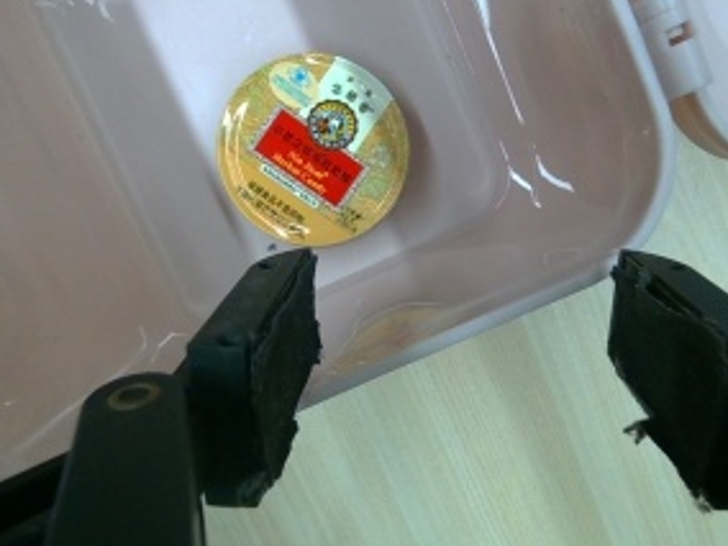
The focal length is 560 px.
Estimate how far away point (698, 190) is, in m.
0.24
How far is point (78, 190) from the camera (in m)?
0.22
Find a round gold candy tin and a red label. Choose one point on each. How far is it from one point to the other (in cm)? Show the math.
Round gold candy tin: pixel (311, 129), depth ~ 20.0 cm
Red label: pixel (319, 167), depth ~ 20.2 cm
Offset across the image ~ 1.4 cm
Depth offset = 20.2 - 20.0 = 0.2 cm
Total distance = sqrt(offset across the image**2 + depth offset**2) = sqrt(1.4**2 + 0.2**2) = 1.4 cm
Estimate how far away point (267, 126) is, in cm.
19.9
